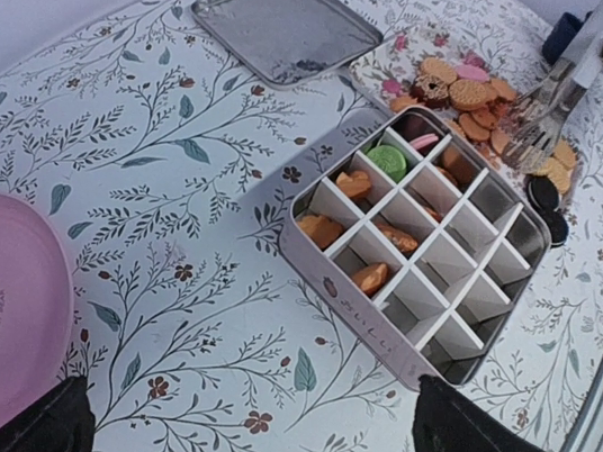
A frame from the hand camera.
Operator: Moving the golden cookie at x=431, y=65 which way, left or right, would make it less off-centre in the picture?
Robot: left
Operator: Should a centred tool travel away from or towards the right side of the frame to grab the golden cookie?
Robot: towards
